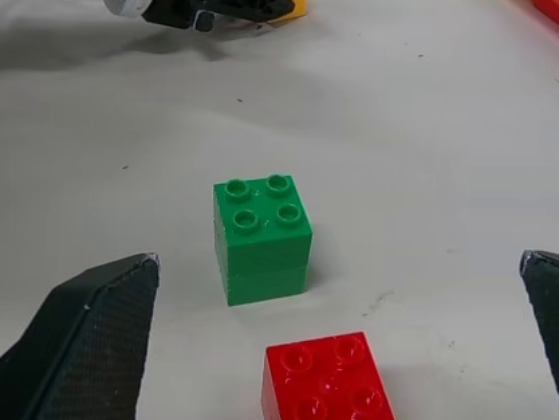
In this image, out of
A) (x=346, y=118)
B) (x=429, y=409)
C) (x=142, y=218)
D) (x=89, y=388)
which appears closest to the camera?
(x=89, y=388)

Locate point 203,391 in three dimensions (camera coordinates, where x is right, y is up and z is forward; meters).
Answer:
(-0.027, -0.064, 0.186)

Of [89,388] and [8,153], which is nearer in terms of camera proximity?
[89,388]

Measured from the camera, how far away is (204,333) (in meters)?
0.203

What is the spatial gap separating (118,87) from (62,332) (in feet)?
0.833

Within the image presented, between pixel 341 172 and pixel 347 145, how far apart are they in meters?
0.022

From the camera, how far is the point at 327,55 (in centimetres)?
34.1

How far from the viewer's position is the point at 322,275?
225 mm

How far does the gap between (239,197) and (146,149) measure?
9.0 centimetres

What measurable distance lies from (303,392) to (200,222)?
0.107m

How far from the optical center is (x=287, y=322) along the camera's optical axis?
208 millimetres

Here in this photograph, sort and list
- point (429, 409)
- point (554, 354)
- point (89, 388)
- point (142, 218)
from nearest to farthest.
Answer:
1. point (89, 388)
2. point (554, 354)
3. point (429, 409)
4. point (142, 218)

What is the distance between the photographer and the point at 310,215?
0.808 ft

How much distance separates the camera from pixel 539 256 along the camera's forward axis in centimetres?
9.6

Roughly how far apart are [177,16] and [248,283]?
0.594 feet

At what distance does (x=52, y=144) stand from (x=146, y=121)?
0.048 meters

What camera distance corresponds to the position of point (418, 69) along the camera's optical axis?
0.342 metres

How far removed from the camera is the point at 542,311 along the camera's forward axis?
0.094 metres

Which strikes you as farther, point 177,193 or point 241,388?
point 177,193

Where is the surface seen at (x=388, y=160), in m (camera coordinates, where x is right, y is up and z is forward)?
(0.057, 0.026, 0.277)

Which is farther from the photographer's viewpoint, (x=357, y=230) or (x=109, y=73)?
(x=109, y=73)

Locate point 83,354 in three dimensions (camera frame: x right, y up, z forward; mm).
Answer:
(-25, -19, 68)

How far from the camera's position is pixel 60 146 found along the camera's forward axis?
26.4 cm
